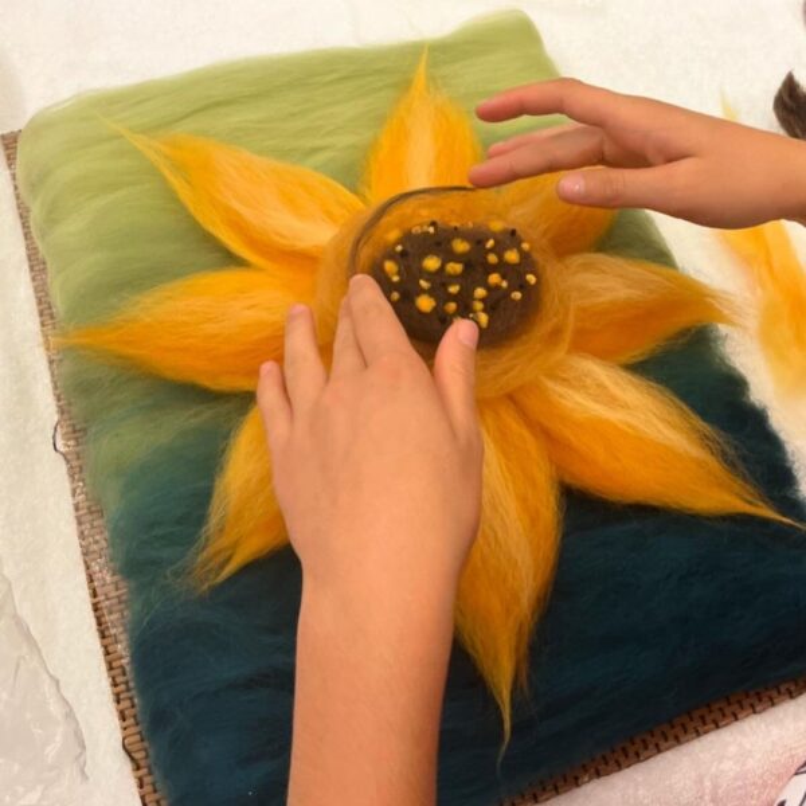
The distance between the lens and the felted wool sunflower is 519 mm.
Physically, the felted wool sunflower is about 280 mm in length.
